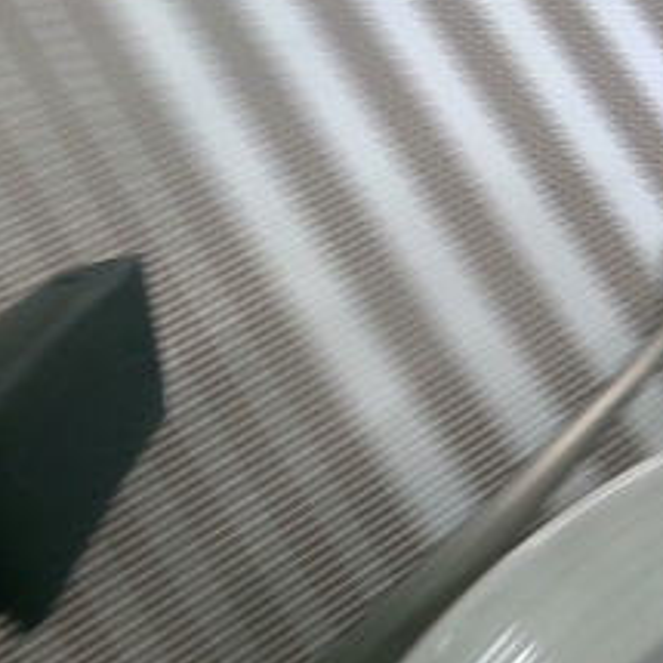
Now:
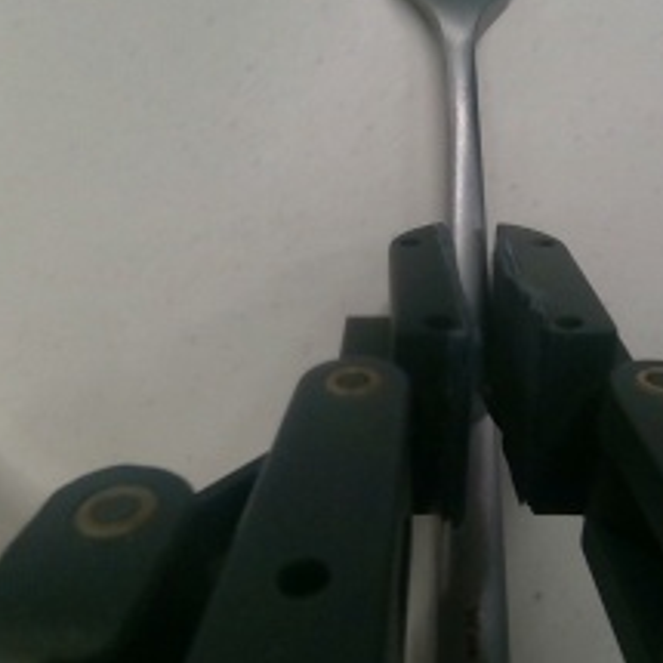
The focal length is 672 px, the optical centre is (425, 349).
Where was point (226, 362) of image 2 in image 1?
out of view
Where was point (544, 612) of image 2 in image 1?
out of view
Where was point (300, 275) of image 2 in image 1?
out of view
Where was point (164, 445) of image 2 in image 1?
out of view
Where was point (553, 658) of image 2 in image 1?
out of view
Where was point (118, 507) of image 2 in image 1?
on the gripper
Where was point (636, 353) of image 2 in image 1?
out of view
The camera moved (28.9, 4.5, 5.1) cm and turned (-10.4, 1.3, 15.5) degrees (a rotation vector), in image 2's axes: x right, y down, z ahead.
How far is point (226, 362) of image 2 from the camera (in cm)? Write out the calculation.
Same point in image 1: out of view, so can't triangulate
Depth by eye: about 10.4 cm
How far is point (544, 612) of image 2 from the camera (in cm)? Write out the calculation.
Same point in image 1: out of view, so can't triangulate
Depth by eye: about 11.1 cm
